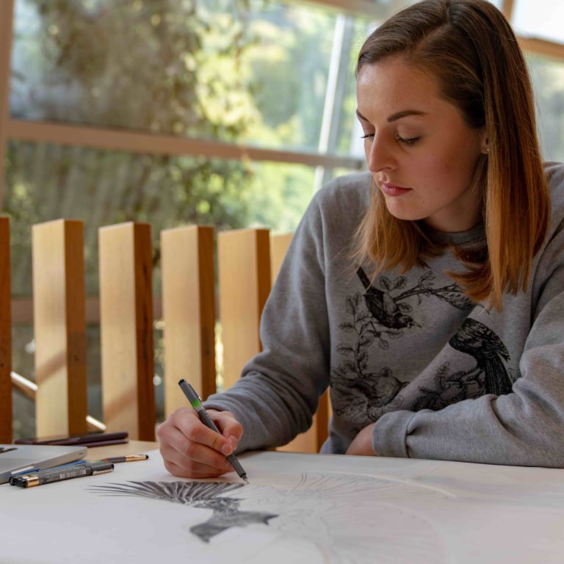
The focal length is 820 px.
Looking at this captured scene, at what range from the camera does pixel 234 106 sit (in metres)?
3.45

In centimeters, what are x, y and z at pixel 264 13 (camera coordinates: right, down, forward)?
(-8, -113, 345)

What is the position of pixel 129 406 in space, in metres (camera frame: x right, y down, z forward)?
(-0.32, 0.26, 1.73)

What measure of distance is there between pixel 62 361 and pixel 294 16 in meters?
2.34

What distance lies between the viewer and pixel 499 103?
1.26 meters

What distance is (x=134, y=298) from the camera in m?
1.70

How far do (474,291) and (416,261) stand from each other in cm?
13

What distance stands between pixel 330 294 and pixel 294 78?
7.88ft

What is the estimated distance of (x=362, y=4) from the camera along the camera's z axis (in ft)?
11.8

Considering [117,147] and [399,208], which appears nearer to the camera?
[399,208]

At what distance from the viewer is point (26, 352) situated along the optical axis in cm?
305

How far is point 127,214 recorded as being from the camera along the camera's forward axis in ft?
10.7

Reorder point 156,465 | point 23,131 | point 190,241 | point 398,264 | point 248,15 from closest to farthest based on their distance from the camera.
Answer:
1. point 156,465
2. point 398,264
3. point 190,241
4. point 23,131
5. point 248,15

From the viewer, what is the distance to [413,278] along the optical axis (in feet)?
4.67

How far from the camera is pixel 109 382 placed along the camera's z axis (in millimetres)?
1789

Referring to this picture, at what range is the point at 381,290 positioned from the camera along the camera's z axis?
1445 mm

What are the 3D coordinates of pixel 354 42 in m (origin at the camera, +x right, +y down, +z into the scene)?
(0.14, -0.46, 1.56)

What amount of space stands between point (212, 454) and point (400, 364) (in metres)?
0.47

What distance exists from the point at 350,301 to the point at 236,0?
2269 mm

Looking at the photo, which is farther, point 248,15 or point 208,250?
point 248,15

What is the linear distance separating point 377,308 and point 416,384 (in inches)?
6.0

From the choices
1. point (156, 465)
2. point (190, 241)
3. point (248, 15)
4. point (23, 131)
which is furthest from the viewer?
point (248, 15)
